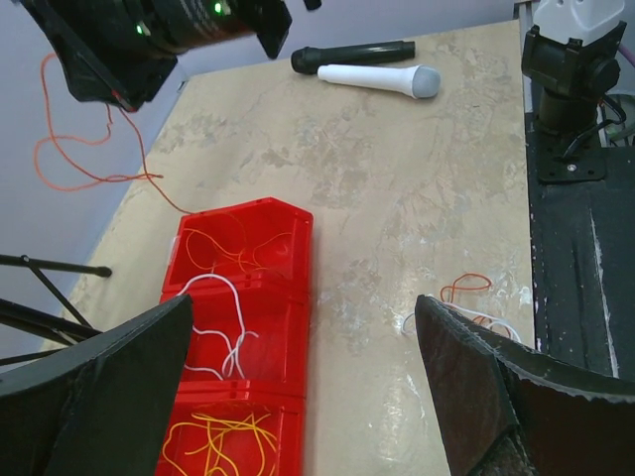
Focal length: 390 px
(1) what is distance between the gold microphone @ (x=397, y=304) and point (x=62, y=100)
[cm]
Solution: This image doesn't seem to have a gold microphone in it.
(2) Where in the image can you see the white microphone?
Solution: (x=377, y=79)
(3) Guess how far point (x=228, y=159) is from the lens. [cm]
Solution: 70.3 centimetres.
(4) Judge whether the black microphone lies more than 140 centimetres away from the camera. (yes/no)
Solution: No.
